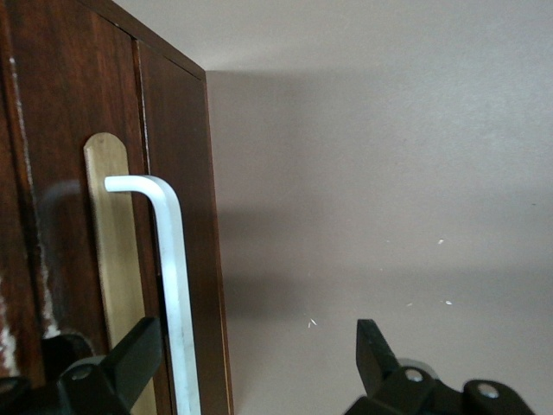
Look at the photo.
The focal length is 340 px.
### does the gripper need to shift left to line up with the white bar handle at pixel column 172, row 277
Write 1 for yes and 0 for no.
1

### Need depth of the white bar handle at pixel column 172, row 277 from the camera. (in metres) Roughly is fine. Use a full sentence.
The z-distance from the camera to the white bar handle at pixel column 172, row 277 is 0.16 m.

### What vertical offset, in the gripper frame, lies between the white bar handle at pixel column 172, row 277 and the gripper's approach axis? (in metres) Roughly is fine. Use a full sentence.
Looking through the wrist camera, the vertical separation between the gripper's forward line and the white bar handle at pixel column 172, row 277 is 0.03 m up.

